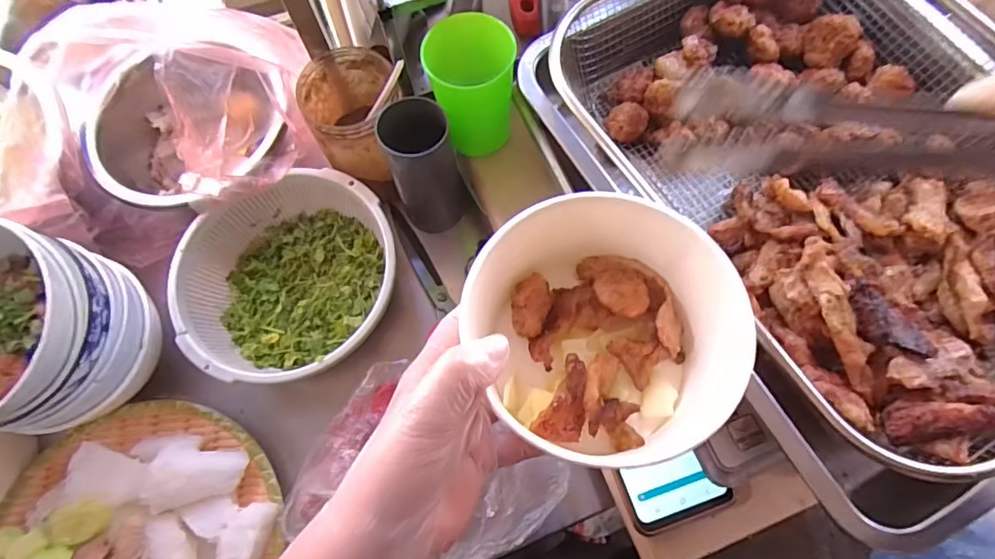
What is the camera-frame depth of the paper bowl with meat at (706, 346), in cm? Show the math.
Opposite edges: (458, 330), (756, 330)
Physical size across the view ≈ 16.3 cm
Size in pixels = 756 − 458 = 298 px
Focal length ≈ 520 px
Distance from the camera = focal length × physical size ÷ size in pixels = 520 × 16.3 ÷ 298 = 28.4 cm
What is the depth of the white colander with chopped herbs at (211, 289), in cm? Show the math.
Opposite edges: (168, 277), (396, 277)
Physical size across the view ≈ 20.9 cm
Size in pixels = 396 − 168 = 228 px
Distance from the camera = focal length × physical size ÷ size in pixels = 520 × 20.9 ÷ 228 = 47.7 cm
